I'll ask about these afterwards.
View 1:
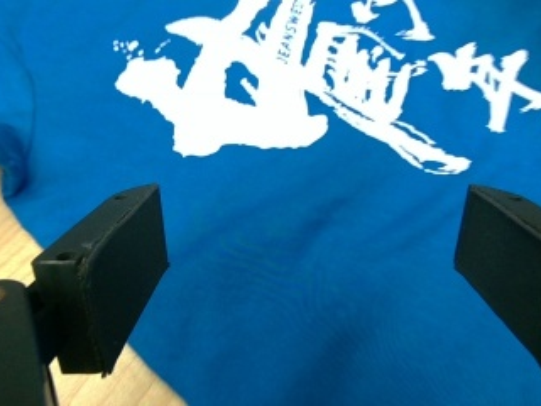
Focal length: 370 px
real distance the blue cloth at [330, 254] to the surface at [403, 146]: 7 centimetres
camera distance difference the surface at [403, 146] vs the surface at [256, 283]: 3 centimetres
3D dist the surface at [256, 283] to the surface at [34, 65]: 18 centimetres
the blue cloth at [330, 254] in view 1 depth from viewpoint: 15 centimetres
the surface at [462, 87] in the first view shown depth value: 19 centimetres
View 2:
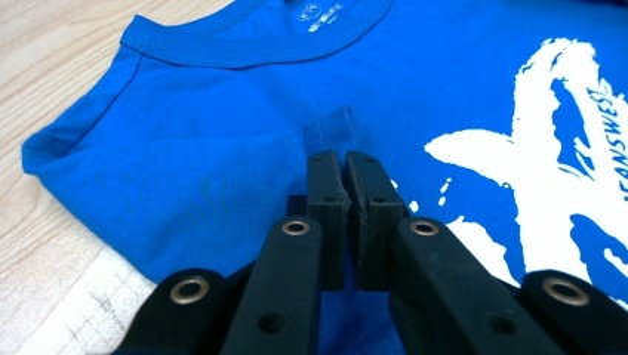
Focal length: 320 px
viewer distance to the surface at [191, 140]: 11 centimetres
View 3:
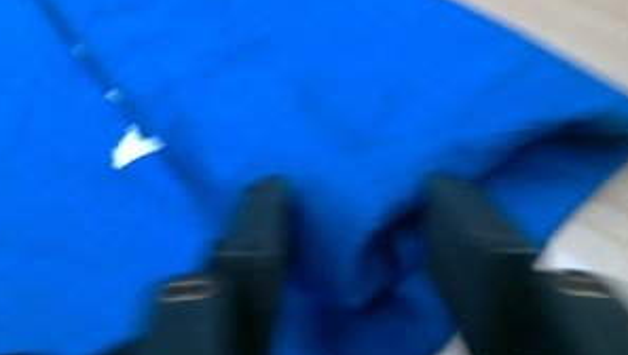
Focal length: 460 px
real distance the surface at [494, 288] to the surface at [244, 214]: 4 centimetres
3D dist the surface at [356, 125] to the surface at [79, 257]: 8 centimetres
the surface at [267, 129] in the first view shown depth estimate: 18 centimetres
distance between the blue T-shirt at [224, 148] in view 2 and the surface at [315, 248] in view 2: 6 centimetres
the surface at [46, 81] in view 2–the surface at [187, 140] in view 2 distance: 9 centimetres
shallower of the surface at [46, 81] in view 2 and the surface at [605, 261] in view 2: the surface at [605, 261] in view 2
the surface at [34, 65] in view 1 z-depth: 21 centimetres
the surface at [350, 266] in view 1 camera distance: 15 centimetres
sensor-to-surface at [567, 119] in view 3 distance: 12 centimetres
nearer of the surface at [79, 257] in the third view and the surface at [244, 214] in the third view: the surface at [244, 214] in the third view
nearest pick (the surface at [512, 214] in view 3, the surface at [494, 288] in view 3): the surface at [494, 288] in view 3
